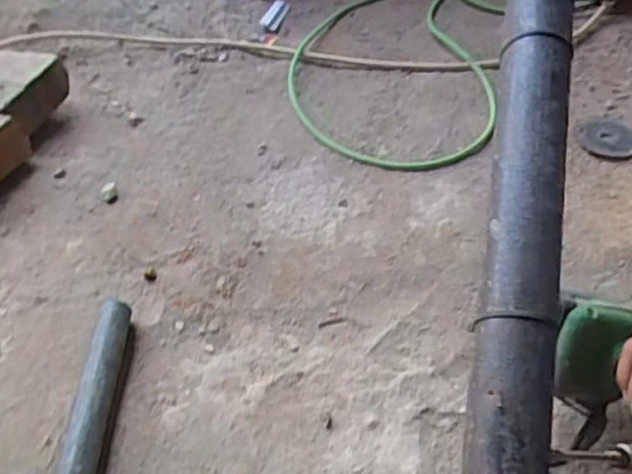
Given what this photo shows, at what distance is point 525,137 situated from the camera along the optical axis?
25.9cm

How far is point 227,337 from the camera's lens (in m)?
0.611

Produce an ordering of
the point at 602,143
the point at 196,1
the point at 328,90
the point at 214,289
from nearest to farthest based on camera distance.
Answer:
the point at 214,289 < the point at 602,143 < the point at 328,90 < the point at 196,1

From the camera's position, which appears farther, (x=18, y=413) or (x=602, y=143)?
(x=602, y=143)

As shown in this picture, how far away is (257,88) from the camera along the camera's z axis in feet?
2.859

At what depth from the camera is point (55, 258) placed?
0.680 meters

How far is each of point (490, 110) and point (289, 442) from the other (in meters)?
0.493

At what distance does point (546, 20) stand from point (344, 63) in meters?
0.632

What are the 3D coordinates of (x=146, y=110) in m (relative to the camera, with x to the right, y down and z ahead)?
(-0.216, -0.161, 0.844)

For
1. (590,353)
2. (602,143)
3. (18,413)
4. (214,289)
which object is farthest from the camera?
(602,143)

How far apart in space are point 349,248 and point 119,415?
26.9 centimetres

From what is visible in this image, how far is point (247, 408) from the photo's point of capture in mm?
563

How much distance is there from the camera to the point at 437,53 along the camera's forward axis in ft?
2.950

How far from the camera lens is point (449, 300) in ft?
2.051

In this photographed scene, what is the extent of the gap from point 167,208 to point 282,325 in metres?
0.207

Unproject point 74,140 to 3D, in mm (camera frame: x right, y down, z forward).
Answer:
(-297, -119, 822)

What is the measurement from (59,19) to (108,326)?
594 mm

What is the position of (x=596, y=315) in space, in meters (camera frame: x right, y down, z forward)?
(0.200, 0.056, 0.457)

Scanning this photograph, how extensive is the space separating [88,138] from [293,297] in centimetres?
36.8

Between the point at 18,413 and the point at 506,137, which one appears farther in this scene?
the point at 18,413

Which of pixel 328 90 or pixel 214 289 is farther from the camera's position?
pixel 328 90

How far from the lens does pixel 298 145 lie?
791mm

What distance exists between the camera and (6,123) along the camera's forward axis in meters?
0.731
